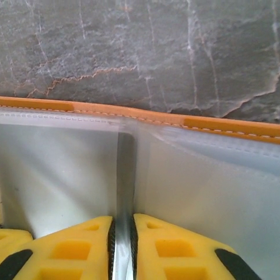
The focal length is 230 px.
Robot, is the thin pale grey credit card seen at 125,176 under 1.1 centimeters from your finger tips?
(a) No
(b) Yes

a

